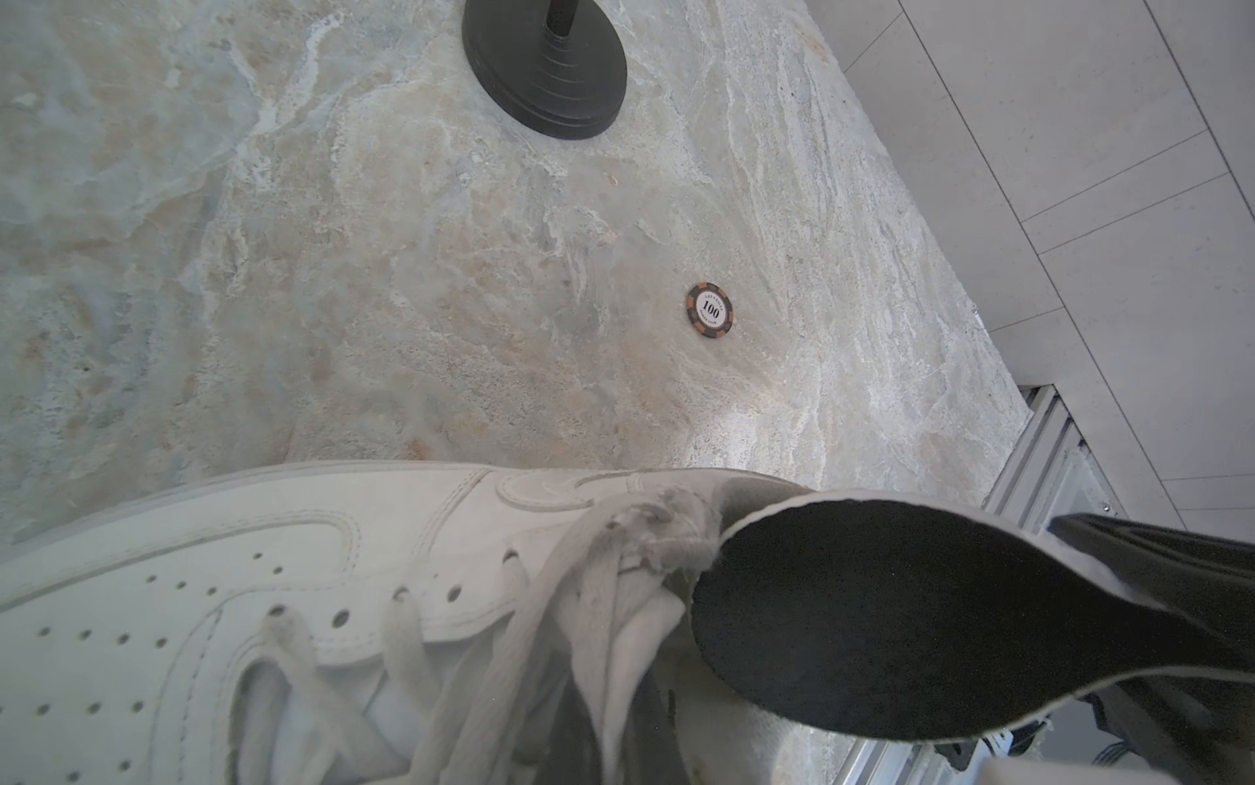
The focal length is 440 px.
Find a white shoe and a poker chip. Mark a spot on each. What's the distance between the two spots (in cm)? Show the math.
White shoe: at (198, 611), depth ≈ 10.9 cm
Poker chip: at (708, 303), depth ≈ 32.2 cm
Difference across the image ≈ 21.2 cm
Depth difference = 32.2 - 10.9 = 21.3 cm
Straight-line distance = √(difference across the image² + depth difference²) = √(21.2² + 21.3²) = 30.1 cm
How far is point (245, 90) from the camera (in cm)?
21.9
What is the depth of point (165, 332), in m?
0.189
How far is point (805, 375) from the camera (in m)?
0.350
